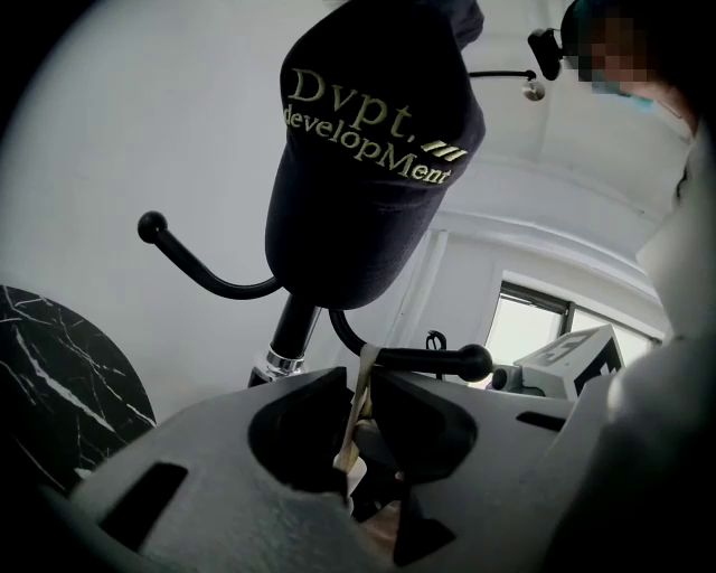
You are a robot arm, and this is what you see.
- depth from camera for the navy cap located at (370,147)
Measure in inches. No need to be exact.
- 2 inches
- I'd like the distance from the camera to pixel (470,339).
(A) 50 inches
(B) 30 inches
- (A) 50 inches
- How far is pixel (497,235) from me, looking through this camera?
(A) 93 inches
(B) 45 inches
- (B) 45 inches
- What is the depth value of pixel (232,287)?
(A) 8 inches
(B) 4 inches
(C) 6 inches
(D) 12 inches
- (B) 4 inches
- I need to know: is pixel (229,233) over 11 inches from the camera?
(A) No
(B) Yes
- (B) Yes
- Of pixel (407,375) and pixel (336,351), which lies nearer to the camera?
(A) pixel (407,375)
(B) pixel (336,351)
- (A) pixel (407,375)
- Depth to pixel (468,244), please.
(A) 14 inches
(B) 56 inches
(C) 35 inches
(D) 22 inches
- (B) 56 inches
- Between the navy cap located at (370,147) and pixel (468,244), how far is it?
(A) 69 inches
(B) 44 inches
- (A) 69 inches
